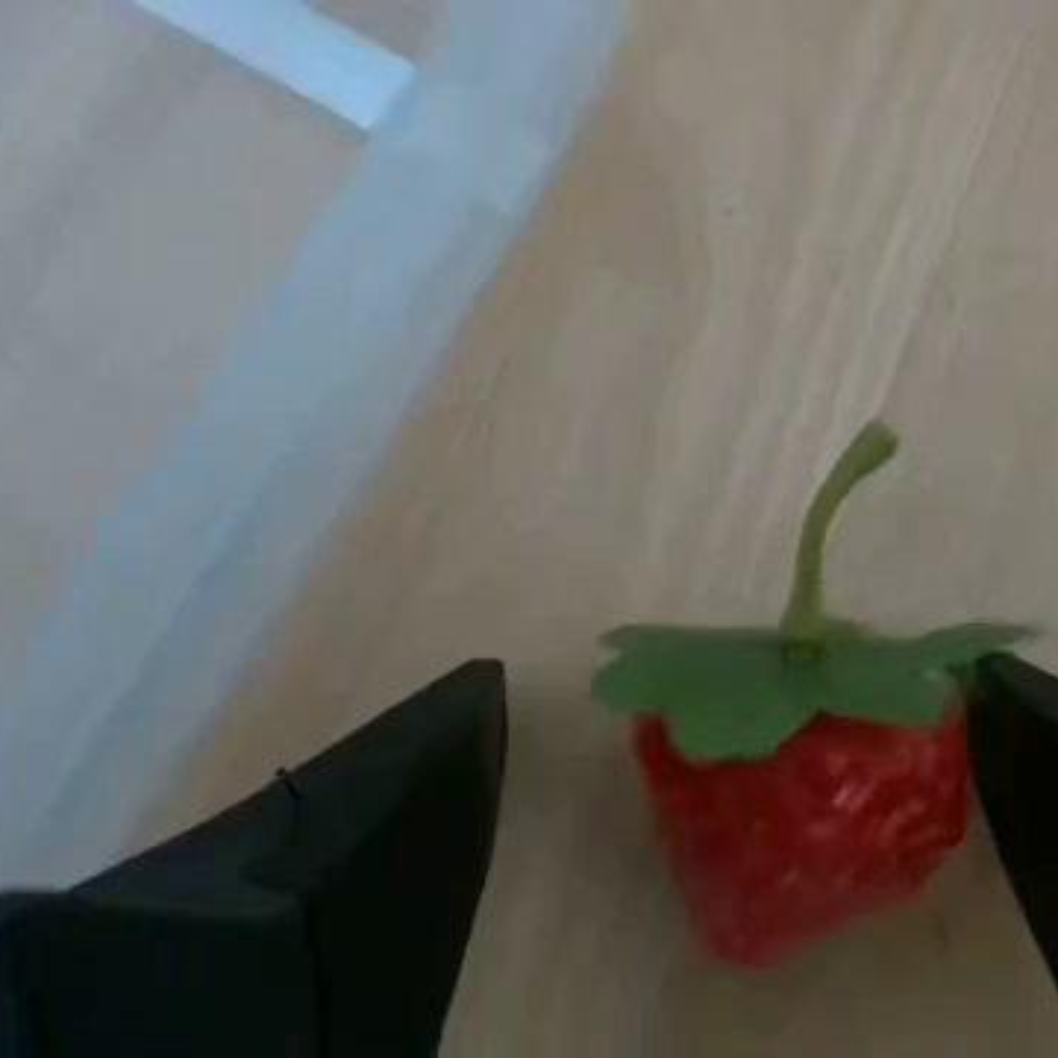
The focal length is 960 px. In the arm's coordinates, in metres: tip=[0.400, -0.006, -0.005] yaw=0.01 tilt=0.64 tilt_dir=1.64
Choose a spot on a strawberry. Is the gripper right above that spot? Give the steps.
Strawberry: at (809, 794)
Spot straight below the gripper: (737, 694)
Gap right in the image ≈ 0.006 m
Gap up in the image ≈ -0.011 m
Image right, in the arm's axes = (cos(yaw), sin(yaw)) = (cos(0.01), sin(0.01)) = (1.000, 0.010)
Image up, in the arm's axes = (-sin(yaw), cos(yaw)) = (-0.010, 1.000)
Move = gap right × image right + gap up × image up = 0.006 × (1.000, 0.010) + (-0.011) × (-0.010, 1.000) = (0.006, -0.011) m
Goal = tip + move = (0.400, -0.006) + (0.006, -0.011) = (0.406, -0.017) m
Length of the move = √(0.006² + (-0.011)²) = 0.013 m
Lined up (within 0.02 m)? 0.013 < 0.02, so yes
